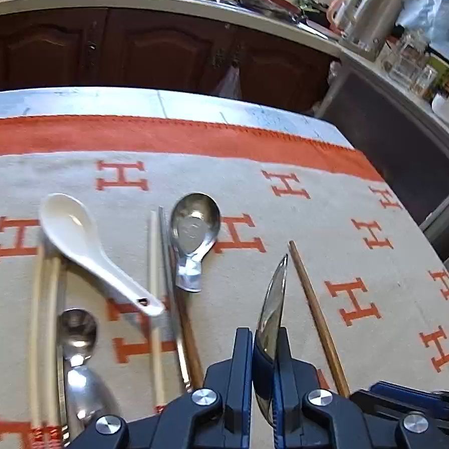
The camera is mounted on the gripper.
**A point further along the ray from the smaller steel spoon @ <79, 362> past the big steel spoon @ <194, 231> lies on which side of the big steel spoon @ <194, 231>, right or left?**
right

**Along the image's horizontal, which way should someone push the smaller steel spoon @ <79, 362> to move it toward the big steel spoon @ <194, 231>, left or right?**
right

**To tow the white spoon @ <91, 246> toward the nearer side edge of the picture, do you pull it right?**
no

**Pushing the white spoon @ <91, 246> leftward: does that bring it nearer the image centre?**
no

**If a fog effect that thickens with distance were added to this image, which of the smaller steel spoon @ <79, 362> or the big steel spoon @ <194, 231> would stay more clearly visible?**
the smaller steel spoon

